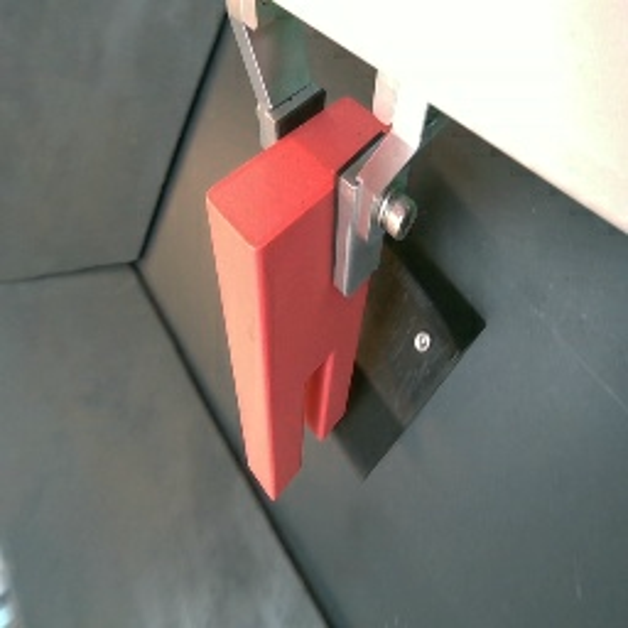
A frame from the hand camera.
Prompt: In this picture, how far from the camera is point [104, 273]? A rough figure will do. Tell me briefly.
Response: The range from the camera to point [104, 273] is 44 centimetres.

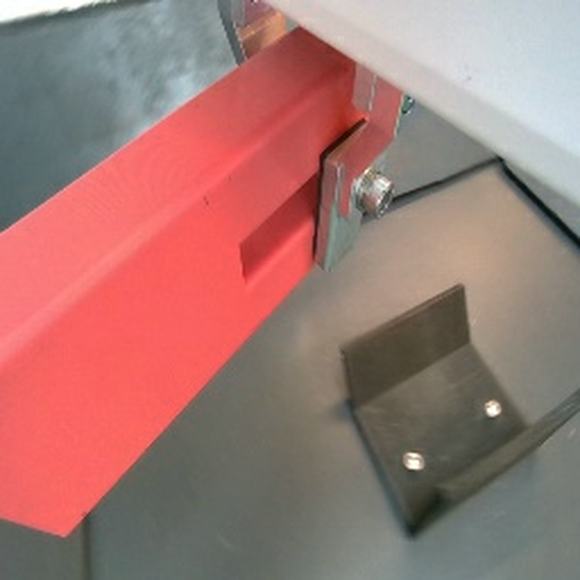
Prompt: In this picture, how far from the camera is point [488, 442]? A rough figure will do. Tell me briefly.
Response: The range from the camera to point [488, 442] is 27 centimetres.

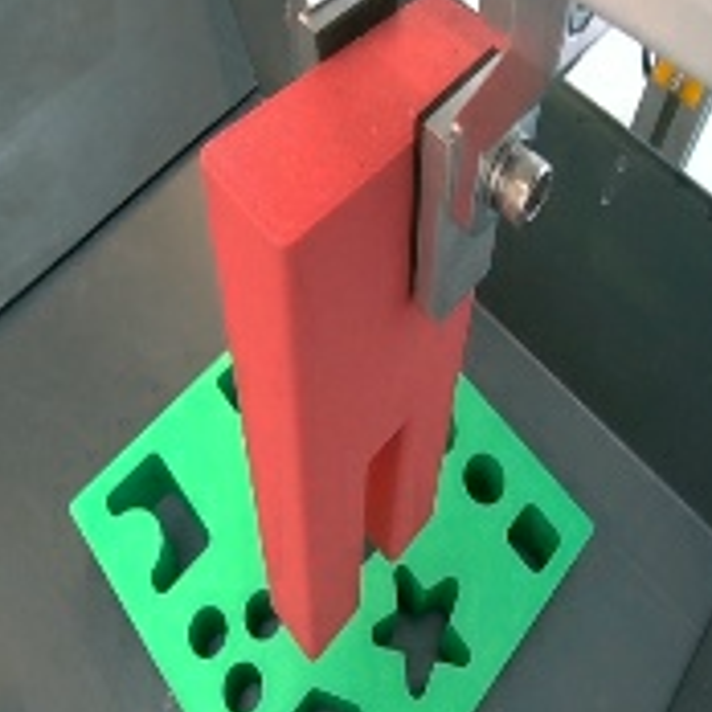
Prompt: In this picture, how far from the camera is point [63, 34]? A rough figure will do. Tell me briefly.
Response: The range from the camera to point [63, 34] is 51 centimetres.

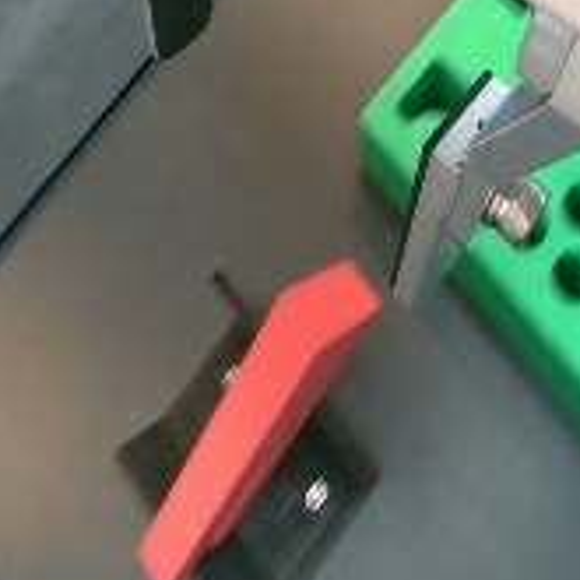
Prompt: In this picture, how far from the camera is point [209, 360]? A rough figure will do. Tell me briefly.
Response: The range from the camera to point [209, 360] is 37 centimetres.

